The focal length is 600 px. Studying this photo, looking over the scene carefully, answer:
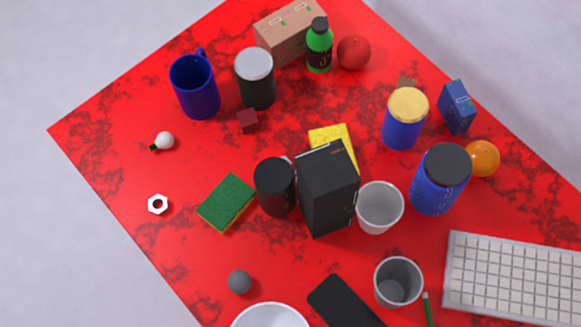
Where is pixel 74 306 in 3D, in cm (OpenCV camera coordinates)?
(-63.0, 41.6, 173.3)

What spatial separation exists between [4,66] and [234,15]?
1.22 m

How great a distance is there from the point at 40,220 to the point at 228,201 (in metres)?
1.05

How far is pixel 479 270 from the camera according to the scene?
97.6cm

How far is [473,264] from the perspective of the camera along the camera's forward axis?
3.218 feet

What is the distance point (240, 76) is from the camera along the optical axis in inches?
39.94

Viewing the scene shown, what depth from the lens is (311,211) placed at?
2.942 ft

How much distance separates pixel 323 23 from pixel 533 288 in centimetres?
55.8

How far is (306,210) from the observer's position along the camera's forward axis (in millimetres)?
954

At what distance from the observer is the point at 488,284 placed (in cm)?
96.7

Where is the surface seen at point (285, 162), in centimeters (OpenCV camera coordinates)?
(-0.8, -0.1, 94.7)

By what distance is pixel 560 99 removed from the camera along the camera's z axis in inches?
49.63

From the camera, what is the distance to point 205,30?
119.4 cm

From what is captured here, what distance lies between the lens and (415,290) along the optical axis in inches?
35.69

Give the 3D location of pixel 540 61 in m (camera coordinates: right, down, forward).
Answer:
(0.511, -0.208, 1.233)
